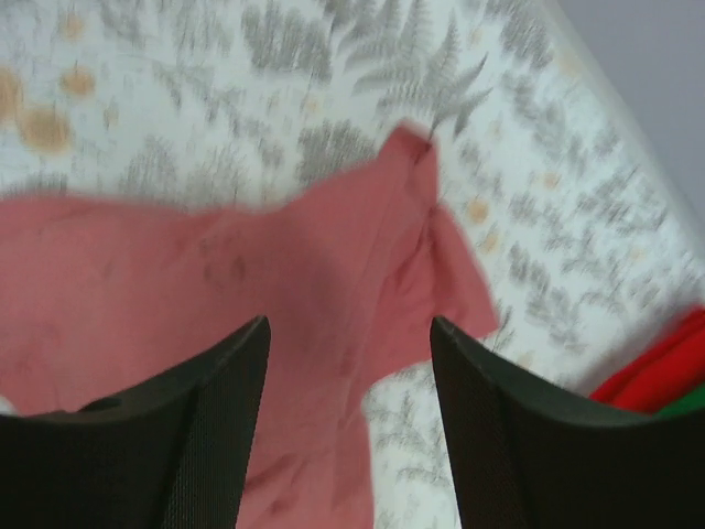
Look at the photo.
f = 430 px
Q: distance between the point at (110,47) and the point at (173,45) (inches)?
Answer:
Approximately 1.6 in
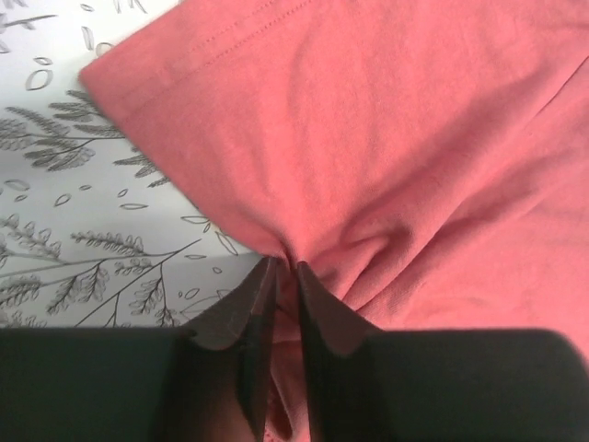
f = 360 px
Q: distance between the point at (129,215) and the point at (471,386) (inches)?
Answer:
Approximately 5.2 in
